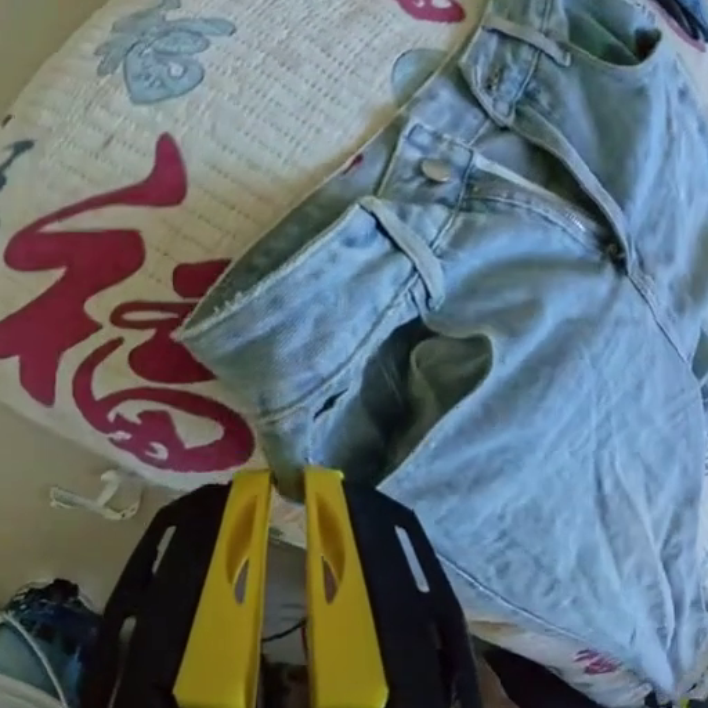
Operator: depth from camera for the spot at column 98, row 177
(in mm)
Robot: 176 mm
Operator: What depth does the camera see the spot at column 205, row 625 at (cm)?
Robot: 5.8 cm
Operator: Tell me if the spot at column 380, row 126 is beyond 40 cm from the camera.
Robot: No
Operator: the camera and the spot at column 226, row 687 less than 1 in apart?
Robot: No
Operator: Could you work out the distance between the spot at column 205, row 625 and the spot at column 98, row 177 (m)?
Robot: 0.221 m
